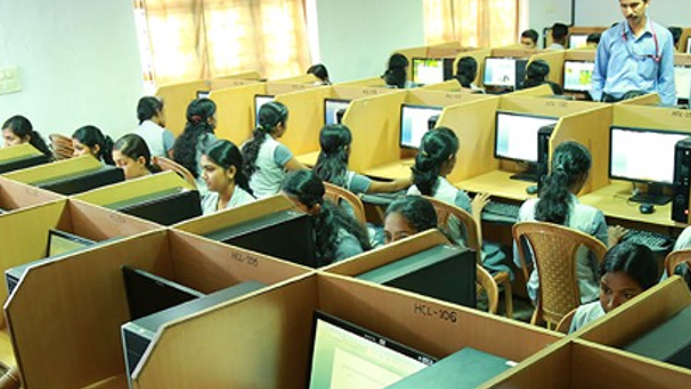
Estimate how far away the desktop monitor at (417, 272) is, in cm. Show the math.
Endpoints: (357, 275), (476, 306)
Actual size ≈ 32.9 cm
Apparent size = √((476 − 357)² + (306 − 275)²) = 123 px
Focal length ≈ 860 px
Depth = focal length × actual size / apparent size = 860 × 32.9 / 123 = 230.0 cm
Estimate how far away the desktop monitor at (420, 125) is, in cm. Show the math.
Endpoints: (415, 104), (415, 149)
Actual size ≈ 28.3 cm
Apparent size = 149 − 104 = 45 px
Depth = focal length × actual size / apparent size = 860 × 28.3 / 45 = 540.8 cm
